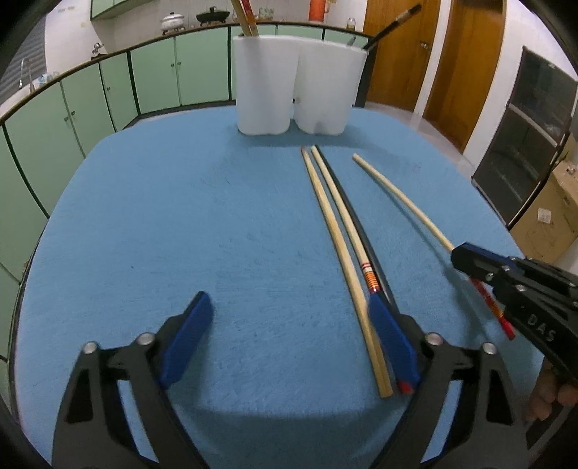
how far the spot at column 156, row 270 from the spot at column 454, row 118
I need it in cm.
about 281.5 centimeters
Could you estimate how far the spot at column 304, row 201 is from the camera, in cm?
about 17.8 centimeters
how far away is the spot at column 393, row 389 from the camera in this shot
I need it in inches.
about 3.6 inches
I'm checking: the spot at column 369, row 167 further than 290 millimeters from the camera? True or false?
false
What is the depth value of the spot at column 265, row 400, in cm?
about 8.9 centimeters
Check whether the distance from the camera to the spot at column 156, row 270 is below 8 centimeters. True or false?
false
